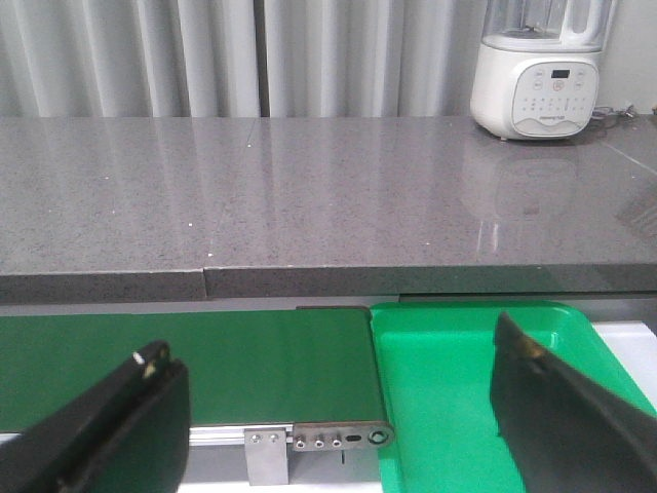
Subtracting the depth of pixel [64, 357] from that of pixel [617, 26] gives 0.586 m.
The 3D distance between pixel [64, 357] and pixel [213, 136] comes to 0.620 m.
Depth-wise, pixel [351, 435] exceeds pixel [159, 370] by 0.311 m.
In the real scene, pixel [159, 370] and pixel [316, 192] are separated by 0.667 m, point to point.
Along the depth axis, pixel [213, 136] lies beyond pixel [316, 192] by 0.250 m.
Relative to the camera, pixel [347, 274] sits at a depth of 0.579 m.
